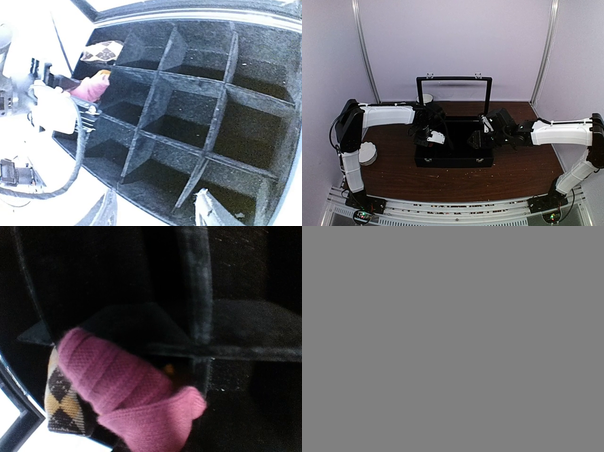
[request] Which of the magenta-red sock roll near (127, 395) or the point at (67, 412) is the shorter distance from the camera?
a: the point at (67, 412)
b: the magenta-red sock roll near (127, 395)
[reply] b
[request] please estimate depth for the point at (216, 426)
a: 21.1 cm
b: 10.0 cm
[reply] b
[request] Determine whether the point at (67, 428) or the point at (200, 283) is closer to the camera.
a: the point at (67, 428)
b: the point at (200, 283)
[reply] b
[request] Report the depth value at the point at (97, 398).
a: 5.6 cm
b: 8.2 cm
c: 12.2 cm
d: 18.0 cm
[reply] a
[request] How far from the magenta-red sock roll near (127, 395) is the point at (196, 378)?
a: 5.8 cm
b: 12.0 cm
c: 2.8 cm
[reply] c
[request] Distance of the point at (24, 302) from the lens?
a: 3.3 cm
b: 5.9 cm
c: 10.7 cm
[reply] c
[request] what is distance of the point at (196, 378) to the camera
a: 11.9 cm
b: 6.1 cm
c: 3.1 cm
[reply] b
